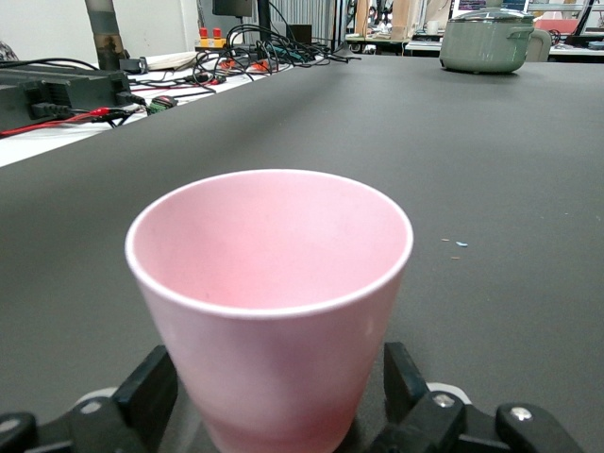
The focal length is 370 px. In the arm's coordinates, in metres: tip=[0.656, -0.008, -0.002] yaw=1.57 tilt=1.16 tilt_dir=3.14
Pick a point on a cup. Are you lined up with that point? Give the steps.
Cup: at (267, 271)
Spot straight below the gripper: (282, 368)
Offset right in the picture ≈ -0.004 m
Offset up in the picture ≈ 0.005 m
Picture right, in the arm's axes = (cos(yaw), sin(yaw)) = (cos(1.57), sin(1.57)) = (0.001, 1.000)
Picture up, in the arm's axes = (-sin(yaw), cos(yaw)) = (-1.000, 0.001)
Move = offset right · picture right + offset up · picture up = -0.004 · (0.001, 1.000) + 0.005 · (-1.000, 0.001) = (-0.005, -0.004) m
New position = tip + move = (0.656, -0.008) + (-0.005, -0.004) = (0.651, -0.012) m
Distance to move = √((-0.005)² + (-0.004)²) = 0.006 m
Lined up (within 0.02 m)? 0.006 < 0.02, so yes
